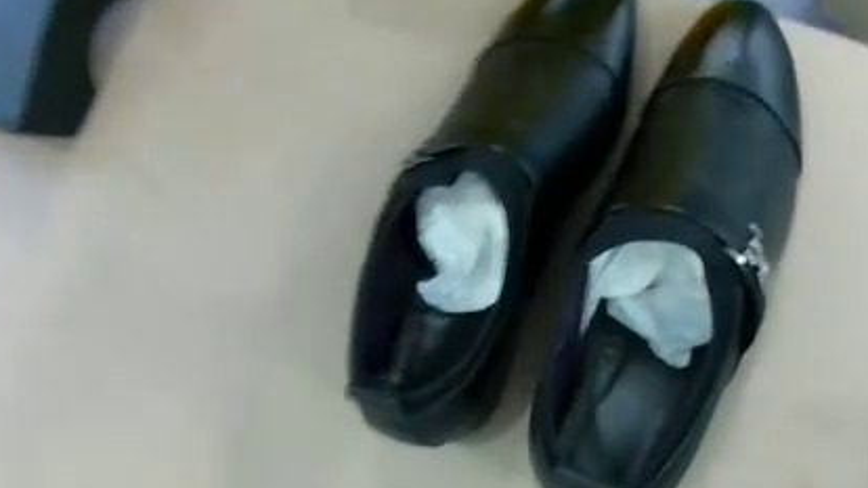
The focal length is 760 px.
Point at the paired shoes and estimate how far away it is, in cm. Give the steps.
Position in the image: (646, 160)
Opposite edges: (415, 150), (763, 302)
Size in the image = √((763 − 415)² + (302 − 150)²) = 380 px
Physical size ≈ 16.3 cm
Distance = focal length × physical size / size in the image = 760 × 16.3 / 380 = 32.6 cm
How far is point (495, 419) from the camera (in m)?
0.389
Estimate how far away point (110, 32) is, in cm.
49.6
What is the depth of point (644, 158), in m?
0.327
